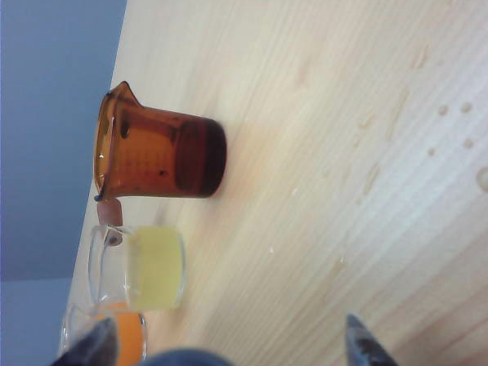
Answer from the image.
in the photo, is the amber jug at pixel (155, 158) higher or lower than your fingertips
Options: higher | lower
higher
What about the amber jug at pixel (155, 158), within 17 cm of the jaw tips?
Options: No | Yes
Yes
